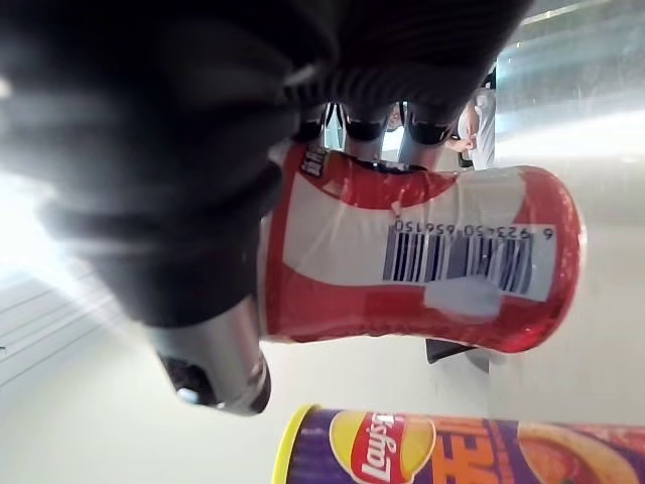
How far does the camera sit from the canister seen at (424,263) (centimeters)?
9.0 centimeters.
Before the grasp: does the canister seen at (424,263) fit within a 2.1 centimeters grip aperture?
No.
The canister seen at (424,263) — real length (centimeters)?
8.4 centimeters.
